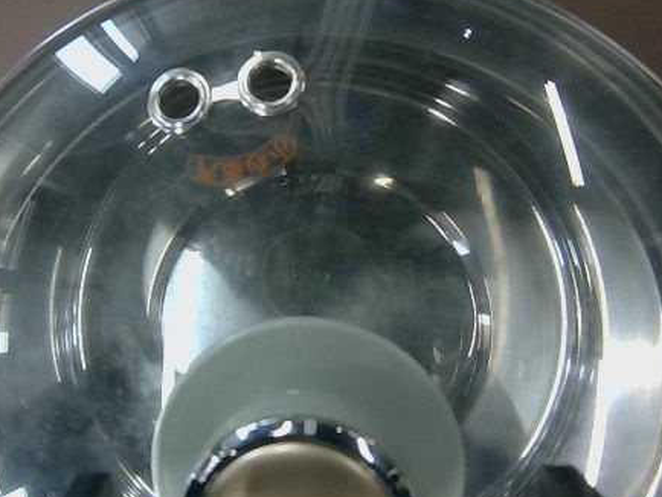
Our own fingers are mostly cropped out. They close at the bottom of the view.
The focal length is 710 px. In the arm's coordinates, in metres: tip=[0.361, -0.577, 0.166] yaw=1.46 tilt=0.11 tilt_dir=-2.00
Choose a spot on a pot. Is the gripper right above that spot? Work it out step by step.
Pot: at (278, 198)
Spot straight below the gripper: (319, 485)
Error right in the picture ≈ -0.017 m
Error up in the picture ≈ 0.063 m
Picture right, in the arm's axes = (cos(yaw), sin(yaw)) = (cos(1.46), sin(1.46)) = (0.111, 0.994)
Picture up, in the arm's axes = (-sin(yaw), cos(yaw)) = (-0.994, 0.111)
Move = error right × picture right + error up × picture up = -0.017 × (0.111, 0.994) + 0.063 × (-0.994, 0.111) = (-0.065, -0.010) m
Goal = tip + move = (0.361, -0.577) + (-0.065, -0.010) = (0.296, -0.587) m
Length of the move = √((-0.065)² + (-0.010)²) = 0.066 m
Lined up (within 0.02 m)? 0.066 ≥ 0.02, so no
